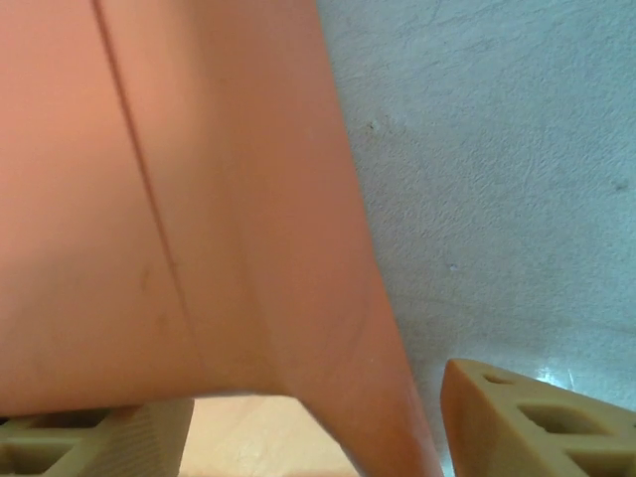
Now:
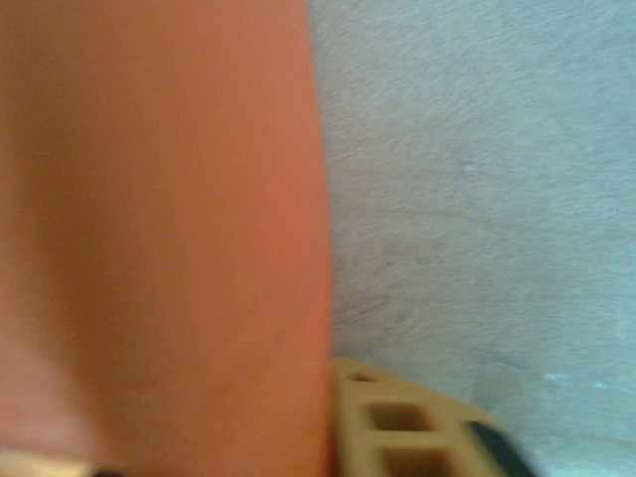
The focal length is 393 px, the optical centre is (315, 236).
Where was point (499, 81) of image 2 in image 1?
[474, 208]
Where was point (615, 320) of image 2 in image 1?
[567, 386]
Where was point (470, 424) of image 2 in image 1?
on the gripper
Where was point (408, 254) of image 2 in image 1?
[409, 328]
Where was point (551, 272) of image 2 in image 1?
[517, 348]
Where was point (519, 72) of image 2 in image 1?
[489, 202]
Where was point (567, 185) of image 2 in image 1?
[527, 285]
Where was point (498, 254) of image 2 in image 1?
[476, 332]
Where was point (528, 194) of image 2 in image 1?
[498, 289]
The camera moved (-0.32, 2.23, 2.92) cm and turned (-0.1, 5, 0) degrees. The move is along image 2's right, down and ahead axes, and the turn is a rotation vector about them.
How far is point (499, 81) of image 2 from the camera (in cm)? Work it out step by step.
Same point in image 1: (474, 208)
Lens distortion: small
Without the rotation = (474, 208) rotated by (0.1, -5, 0) degrees = (435, 208)
Shift in y = 208 - 81 = 127 px
Pixels from centre = 208 - 236 = -28 px
Depth = (focal length * move down - pixels from centre * move ahead) / shift = (393 * 2.23 - (-28) * 2.92) / 127 = (876.39 - (-81.76)) / 127 = 958.15 / 127 = 7.5 cm
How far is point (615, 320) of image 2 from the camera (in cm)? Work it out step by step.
Same point in image 1: (567, 386)
Lens distortion: small
Without the rotation = (567, 386) rotated by (0.1, -5, 0) degrees = (521, 378)
Shift in x = 521 - 615 = -94 px
Pixels from centre = 521 - 315 = 206 px
Depth = (focal length * move right - pixels from centre * move ahead) / shift = (393 * (-0.32) - 206 * 2.92) / (-94) = (-125.76 - 601.52) / (-94) = -727.28 / (-94) = 7.7 cm
